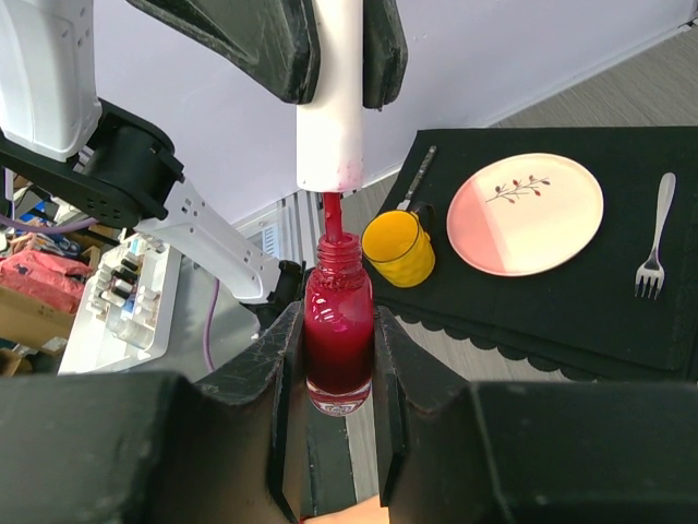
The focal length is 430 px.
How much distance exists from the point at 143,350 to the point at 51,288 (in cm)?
218.8

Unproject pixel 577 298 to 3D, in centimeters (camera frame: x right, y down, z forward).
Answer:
(27.5, 4.5, 51.4)

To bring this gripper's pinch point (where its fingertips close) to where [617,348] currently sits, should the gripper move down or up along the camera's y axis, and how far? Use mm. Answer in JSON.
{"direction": "down", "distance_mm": 78}

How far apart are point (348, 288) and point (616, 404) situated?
3.40 inches

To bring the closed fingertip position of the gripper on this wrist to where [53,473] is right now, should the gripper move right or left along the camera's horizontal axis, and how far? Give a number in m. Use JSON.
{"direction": "left", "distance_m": 0.018}

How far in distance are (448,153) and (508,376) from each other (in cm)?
39.4

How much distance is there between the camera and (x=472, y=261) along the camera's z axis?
601mm

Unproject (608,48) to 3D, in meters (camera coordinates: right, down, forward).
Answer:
(0.445, -0.368, 0.730)

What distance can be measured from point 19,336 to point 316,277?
9.574ft

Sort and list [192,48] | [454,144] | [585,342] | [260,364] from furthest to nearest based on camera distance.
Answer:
1. [454,144]
2. [192,48]
3. [585,342]
4. [260,364]

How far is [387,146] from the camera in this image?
833 mm

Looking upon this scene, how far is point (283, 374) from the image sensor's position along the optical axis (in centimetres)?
8.6

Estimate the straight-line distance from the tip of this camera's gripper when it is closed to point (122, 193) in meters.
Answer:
0.31

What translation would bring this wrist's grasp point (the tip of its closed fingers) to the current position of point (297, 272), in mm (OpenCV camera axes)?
(-74, -3, 462)

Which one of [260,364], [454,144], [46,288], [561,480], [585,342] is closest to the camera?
[561,480]

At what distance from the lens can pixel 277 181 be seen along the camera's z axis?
2.843ft

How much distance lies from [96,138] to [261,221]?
51.2 centimetres

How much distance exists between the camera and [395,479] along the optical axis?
83mm

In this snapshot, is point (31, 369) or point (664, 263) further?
point (31, 369)

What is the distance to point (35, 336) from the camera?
2385 mm

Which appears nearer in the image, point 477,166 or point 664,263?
point 664,263

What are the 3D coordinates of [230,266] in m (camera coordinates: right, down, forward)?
(-0.143, 0.006, 0.508)

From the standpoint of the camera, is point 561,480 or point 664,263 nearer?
point 561,480

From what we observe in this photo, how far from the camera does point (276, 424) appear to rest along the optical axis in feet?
0.25

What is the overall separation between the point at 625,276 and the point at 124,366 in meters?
0.86

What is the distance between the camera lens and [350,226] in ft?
2.54

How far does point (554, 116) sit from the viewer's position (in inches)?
26.90
